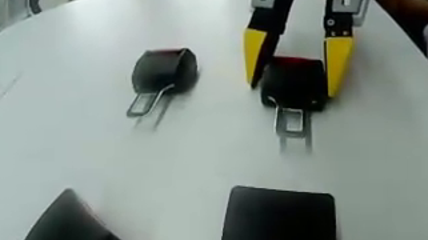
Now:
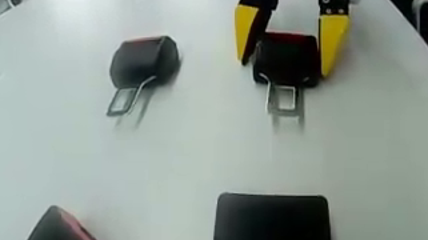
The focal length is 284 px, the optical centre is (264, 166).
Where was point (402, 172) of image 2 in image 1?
[404, 181]
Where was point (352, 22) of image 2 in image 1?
[357, 43]
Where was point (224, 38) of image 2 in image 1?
[236, 60]
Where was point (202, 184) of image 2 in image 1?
[212, 188]
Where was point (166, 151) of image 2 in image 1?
[180, 152]
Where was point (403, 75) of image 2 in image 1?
[408, 95]
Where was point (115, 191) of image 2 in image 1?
[129, 186]
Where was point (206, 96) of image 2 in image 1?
[221, 106]
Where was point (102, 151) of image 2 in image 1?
[118, 149]
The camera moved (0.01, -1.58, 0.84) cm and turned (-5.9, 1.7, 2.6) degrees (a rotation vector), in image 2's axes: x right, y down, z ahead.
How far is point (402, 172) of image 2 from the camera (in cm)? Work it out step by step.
Match in image 1: (404, 181)
Lens distortion: too large to triangulate
Estimated depth ≈ 16.9 cm
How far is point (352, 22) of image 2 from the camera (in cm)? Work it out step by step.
Match in image 1: (357, 43)
Lens distortion: too large to triangulate
Estimated depth ≈ 29.1 cm
